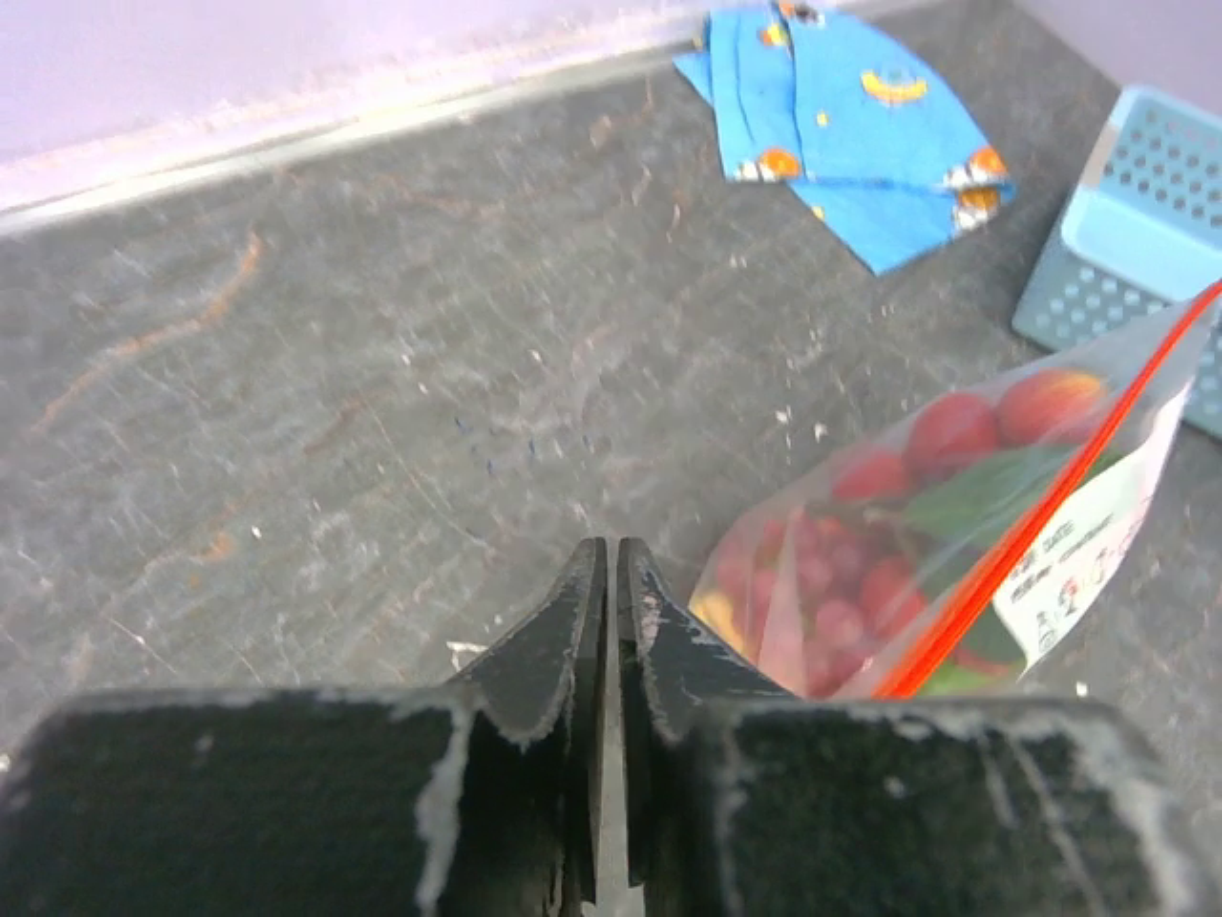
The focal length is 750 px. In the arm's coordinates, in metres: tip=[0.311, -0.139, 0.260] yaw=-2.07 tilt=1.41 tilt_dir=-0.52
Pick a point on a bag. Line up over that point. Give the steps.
Bag: pixel (999, 564)
Spot straight below the gripper: (570, 755)
Gap right in the image ~ 0.111 m
Gap up in the image ~ 0.018 m
Image right, in the arm's axes = (cos(yaw), sin(yaw)) = (cos(-2.07), sin(-2.07)) = (-0.479, -0.878)
Image up, in the arm's axes = (-sin(yaw), cos(yaw)) = (0.878, -0.479)
Move = gap right * image right + gap up * image up = 0.111 * (-0.479, -0.878) + 0.018 * (0.878, -0.479) = (-0.037, -0.106) m
Goal = tip + move = (0.311, -0.139) + (-0.037, -0.106) = (0.274, -0.245) m
Distance to move = sqrt((-0.037)**2 + (-0.106)**2) = 0.112 m
Lined up to begin with (within 0.02 m)? 0.112 >= 0.02, so no
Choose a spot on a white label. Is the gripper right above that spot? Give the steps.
White label: pixel (1072, 562)
Spot straight below the gripper: (570, 755)
Gap right in the image ~ 0.164 m
Gap up in the image ~ 0.036 m
Image right, in the arm's axes = (cos(yaw), sin(yaw)) = (cos(-2.07), sin(-2.07)) = (-0.479, -0.878)
Image up, in the arm's axes = (-sin(yaw), cos(yaw)) = (0.878, -0.479)
Move = gap right * image right + gap up * image up = 0.164 * (-0.479, -0.878) + 0.036 * (0.878, -0.479) = (-0.047, -0.161) m
Goal = tip + move = (0.311, -0.139) + (-0.047, -0.161) = (0.264, -0.300) m
Distance to move = sqrt((-0.047)**2 + (-0.161)**2) = 0.168 m
Lined up (within 0.02 m)? 0.168 >= 0.02, so no
